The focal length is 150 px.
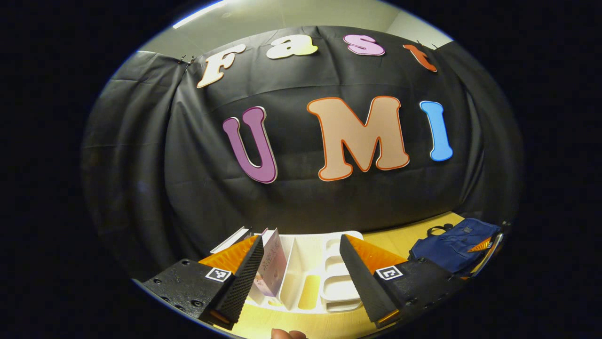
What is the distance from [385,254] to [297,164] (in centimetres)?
45.3

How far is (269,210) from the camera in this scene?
24.00 inches

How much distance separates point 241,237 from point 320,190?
32.6 cm

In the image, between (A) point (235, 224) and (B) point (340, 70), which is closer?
(B) point (340, 70)

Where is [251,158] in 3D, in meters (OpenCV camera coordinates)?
(-0.187, -0.066, 0.550)

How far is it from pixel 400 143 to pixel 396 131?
0.054 meters

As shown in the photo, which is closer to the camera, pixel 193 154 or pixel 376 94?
pixel 376 94

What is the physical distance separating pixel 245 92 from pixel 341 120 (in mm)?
399

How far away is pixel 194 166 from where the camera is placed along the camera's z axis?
570 millimetres

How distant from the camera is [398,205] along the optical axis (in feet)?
1.602

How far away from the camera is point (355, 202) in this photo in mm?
523

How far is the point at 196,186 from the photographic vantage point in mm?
575

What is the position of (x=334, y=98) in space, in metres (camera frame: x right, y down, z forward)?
(0.115, -0.291, 0.444)

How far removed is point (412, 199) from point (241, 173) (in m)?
0.718

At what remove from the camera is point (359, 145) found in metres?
0.463

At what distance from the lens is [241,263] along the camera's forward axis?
85 millimetres

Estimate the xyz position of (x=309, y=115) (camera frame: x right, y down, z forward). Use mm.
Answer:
(30, -223, 474)

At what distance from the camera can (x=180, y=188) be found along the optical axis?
561 mm

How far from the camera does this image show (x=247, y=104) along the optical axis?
502 millimetres

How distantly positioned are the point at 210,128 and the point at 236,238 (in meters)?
0.550
